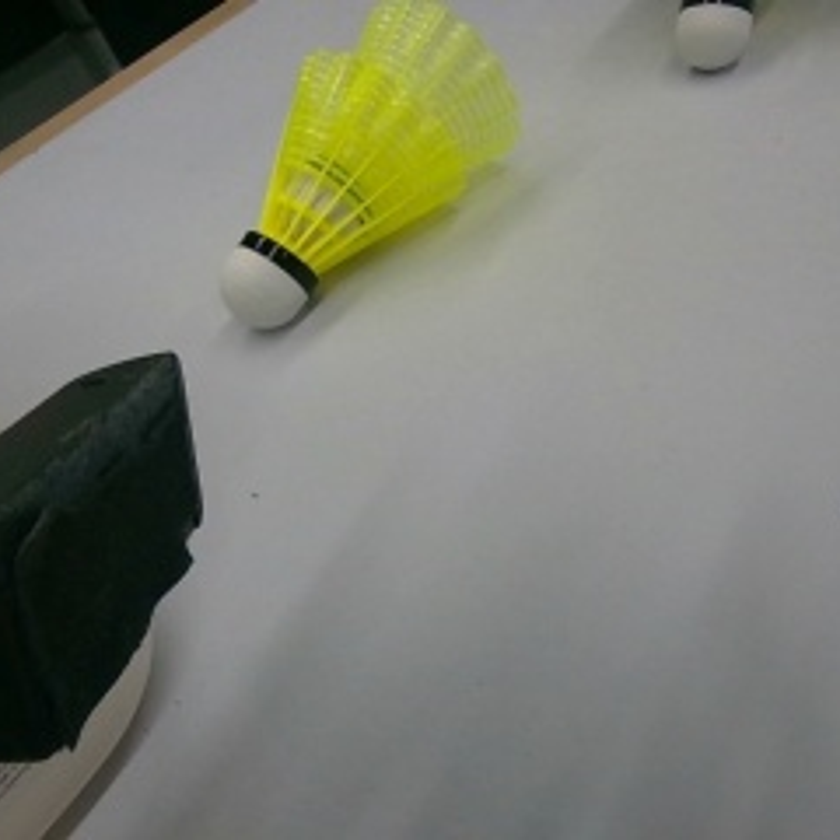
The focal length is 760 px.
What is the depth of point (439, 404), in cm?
20.5
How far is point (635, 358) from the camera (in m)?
0.199
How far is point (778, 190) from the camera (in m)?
0.232
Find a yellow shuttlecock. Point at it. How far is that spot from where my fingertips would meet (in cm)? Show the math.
Where the fingertips would meet: pixel (540, 434), depth: about 11.2 cm
Yellow shuttlecock: pixel (404, 117), depth: about 23.5 cm
Ahead = object depth - fingertip depth = 23.5 - 11.2 = 12.3 cm
Right of the fingertips: about -3.1 cm
Down from the fingertips: about -9.6 cm
Straight-line distance = sqrt(ahead^2 + right^2 + down^2) = sqrt(12.3^2 + (-3.1)^2 + (-9.6)^2) = 15.9 cm
